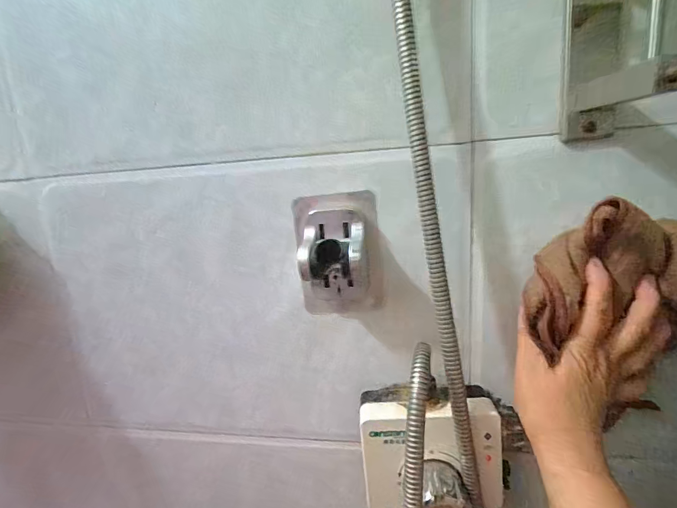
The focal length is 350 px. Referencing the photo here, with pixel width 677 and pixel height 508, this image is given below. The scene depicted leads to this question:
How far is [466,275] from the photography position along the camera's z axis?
0.318m

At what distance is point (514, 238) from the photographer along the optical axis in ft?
0.993

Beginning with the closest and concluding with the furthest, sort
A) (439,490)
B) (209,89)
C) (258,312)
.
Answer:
(439,490), (209,89), (258,312)

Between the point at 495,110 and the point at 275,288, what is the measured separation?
258 mm

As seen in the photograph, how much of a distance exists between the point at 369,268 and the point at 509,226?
128 millimetres

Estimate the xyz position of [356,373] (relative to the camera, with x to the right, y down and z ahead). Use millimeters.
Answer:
(19, 122, 353)

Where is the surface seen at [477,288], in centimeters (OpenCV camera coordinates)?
(12.8, 3.2, 31.9)

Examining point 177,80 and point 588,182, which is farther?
point 177,80

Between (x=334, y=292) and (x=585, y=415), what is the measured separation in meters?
0.211

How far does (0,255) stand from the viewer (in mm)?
454

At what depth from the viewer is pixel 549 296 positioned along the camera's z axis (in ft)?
0.853

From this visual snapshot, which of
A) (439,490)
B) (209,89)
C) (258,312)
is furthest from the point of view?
(258,312)

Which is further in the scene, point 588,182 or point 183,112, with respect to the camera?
point 183,112

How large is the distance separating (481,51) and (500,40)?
0.049ft

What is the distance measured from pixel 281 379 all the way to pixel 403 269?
181mm

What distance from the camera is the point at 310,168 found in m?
0.322

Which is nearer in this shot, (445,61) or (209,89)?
(445,61)

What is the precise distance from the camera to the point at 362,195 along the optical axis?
0.316 meters

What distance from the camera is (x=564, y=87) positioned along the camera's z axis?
0.272 metres

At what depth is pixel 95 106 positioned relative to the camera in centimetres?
34.8

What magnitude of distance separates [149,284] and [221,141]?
0.172 meters

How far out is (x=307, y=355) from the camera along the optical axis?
0.362m

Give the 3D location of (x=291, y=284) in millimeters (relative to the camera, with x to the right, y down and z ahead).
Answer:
(-48, 31, 351)
